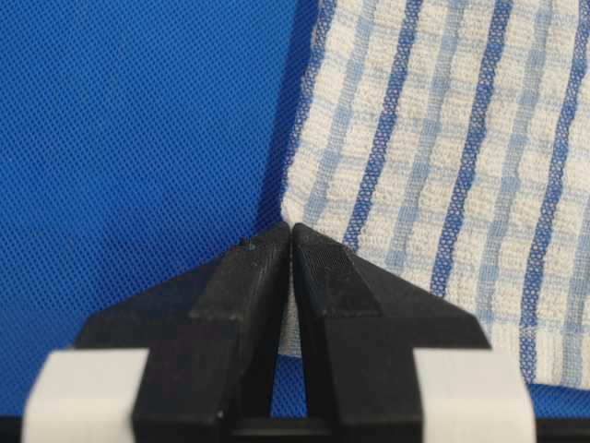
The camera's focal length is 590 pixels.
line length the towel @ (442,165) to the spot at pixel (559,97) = 0.044 m
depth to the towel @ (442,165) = 0.179 m
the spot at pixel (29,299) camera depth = 0.172 m
